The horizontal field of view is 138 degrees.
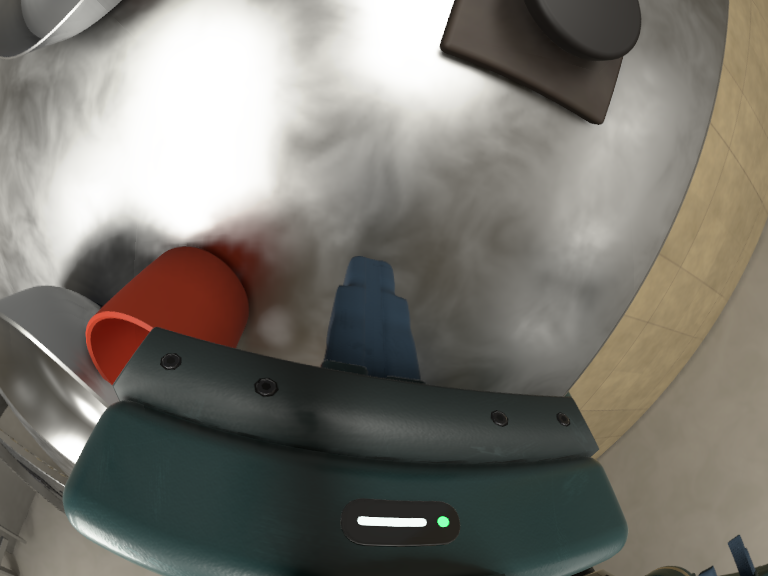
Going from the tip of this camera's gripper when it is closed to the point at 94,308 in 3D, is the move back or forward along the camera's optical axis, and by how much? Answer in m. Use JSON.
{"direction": "forward", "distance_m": 0.019}

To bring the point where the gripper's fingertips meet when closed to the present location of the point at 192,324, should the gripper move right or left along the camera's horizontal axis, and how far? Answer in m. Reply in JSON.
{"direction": "left", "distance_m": 0.092}

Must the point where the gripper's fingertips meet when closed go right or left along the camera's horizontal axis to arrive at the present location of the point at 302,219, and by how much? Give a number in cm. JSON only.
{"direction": "left", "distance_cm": 4.2}

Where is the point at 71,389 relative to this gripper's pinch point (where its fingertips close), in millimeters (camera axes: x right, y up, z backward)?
(-370, -128, -85)

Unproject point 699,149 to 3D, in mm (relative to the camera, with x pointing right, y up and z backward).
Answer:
(269, 118, -156)

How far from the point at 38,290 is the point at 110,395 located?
11.6cm

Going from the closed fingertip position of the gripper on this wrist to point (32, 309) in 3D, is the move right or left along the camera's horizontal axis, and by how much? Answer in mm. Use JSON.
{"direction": "left", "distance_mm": 232}

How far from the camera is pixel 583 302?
231 mm

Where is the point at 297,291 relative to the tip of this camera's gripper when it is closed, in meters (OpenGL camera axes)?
(-0.052, -0.008, -0.062)

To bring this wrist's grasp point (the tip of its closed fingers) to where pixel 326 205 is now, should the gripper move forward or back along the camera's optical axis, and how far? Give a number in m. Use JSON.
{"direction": "forward", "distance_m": 0.032}

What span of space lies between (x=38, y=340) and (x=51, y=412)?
237 millimetres

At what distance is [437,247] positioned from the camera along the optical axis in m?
0.201

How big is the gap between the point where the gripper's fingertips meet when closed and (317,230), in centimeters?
6.0

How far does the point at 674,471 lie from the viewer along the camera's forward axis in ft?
5.007

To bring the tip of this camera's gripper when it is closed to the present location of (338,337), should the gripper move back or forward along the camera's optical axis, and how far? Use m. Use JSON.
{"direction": "back", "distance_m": 0.059}

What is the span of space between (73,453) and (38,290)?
231 mm

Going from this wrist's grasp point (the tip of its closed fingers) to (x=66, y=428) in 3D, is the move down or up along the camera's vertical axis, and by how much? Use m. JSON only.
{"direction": "down", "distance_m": 0.174}

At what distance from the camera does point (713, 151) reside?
0.911 metres

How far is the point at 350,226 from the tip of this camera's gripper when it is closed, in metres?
0.052

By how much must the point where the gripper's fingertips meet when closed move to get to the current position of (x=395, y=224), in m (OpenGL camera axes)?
(0.015, 0.033, -0.040)
